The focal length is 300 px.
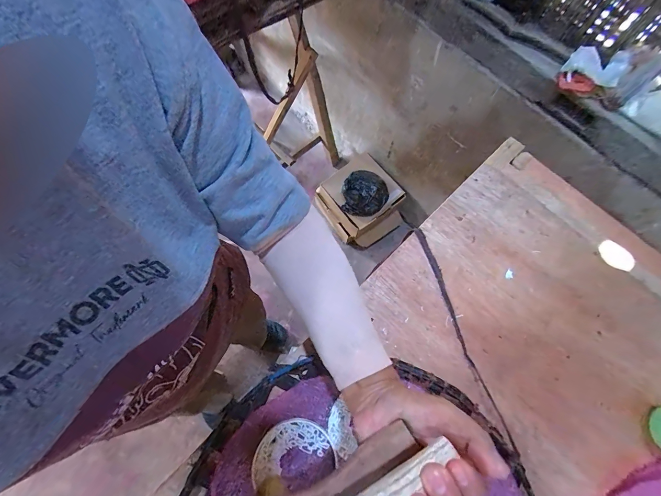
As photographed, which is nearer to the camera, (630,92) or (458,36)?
(630,92)

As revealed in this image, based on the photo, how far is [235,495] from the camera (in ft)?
1.03

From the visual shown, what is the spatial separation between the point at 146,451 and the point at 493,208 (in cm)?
132.4

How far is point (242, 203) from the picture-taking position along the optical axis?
0.26m

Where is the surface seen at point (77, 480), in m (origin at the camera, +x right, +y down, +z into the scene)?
(-0.850, 0.779, 1.011)

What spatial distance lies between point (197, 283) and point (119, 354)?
78 mm

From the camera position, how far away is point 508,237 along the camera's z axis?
421mm

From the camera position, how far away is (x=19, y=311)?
18.2 centimetres

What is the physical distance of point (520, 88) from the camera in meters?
0.70

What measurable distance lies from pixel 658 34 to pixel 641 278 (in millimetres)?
442

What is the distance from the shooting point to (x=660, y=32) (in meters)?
0.51

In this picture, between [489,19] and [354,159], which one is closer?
[489,19]

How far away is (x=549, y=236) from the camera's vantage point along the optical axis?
0.42 m

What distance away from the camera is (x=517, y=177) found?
1.486 ft

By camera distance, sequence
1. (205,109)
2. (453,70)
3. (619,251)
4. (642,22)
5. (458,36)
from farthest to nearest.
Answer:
1. (453,70)
2. (458,36)
3. (642,22)
4. (619,251)
5. (205,109)

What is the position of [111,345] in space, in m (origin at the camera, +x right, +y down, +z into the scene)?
(-0.169, 0.075, 0.232)

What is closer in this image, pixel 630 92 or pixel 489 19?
pixel 630 92

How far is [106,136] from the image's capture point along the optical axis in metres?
0.17

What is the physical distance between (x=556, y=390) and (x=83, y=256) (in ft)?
1.63

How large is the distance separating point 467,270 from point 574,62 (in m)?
0.52

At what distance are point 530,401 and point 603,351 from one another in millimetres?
116

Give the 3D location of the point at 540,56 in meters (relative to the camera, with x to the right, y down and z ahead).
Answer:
(0.443, -0.403, 0.636)

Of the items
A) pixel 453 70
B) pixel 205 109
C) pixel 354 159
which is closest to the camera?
pixel 205 109
